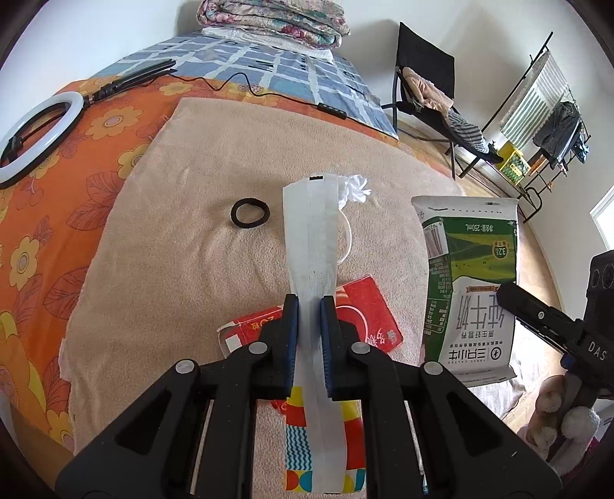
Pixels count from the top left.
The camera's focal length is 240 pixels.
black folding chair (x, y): x=426, y=77
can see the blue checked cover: yes
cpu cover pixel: not in view
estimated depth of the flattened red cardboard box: 19 centimeters
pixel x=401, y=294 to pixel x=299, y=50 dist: 116 centimeters
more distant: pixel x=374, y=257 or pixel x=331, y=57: pixel x=331, y=57
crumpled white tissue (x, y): x=354, y=188
